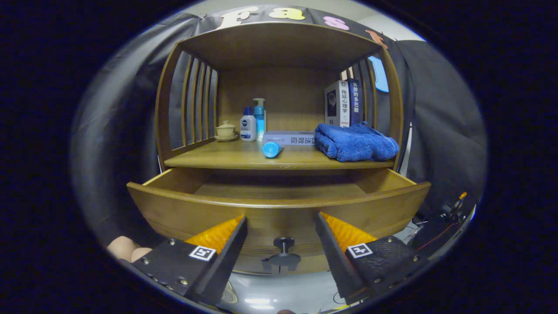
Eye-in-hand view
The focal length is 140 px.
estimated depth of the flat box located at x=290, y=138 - 41.7 cm.
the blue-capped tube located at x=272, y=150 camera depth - 27.0 cm.
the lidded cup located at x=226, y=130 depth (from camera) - 46.3 cm.
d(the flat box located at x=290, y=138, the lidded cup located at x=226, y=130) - 23.1 cm.
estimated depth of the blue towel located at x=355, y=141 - 24.3 cm.
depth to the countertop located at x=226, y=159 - 27.0 cm.
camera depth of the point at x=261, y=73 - 48.6 cm.
